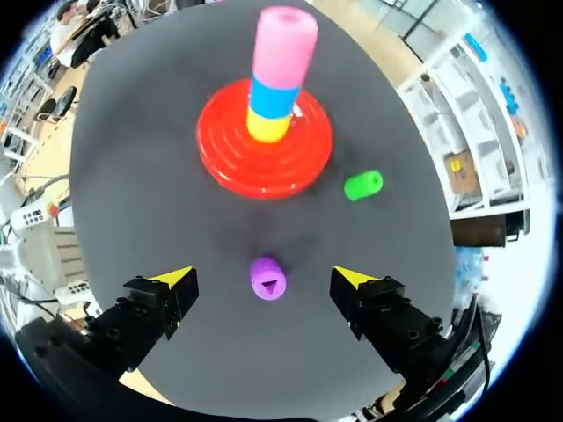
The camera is 218mm above the work surface.
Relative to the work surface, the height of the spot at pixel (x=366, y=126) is 0mm.
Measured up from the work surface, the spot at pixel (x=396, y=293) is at 158mm.
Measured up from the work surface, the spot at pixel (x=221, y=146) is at 25mm.
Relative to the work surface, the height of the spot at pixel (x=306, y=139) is 24mm.
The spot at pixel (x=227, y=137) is 25mm above the work surface.
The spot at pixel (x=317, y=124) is 24mm above the work surface.
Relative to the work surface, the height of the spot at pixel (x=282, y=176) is 24mm.
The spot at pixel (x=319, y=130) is 24mm above the work surface.
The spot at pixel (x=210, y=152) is 24mm above the work surface.
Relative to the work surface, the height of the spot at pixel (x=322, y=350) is 0mm.
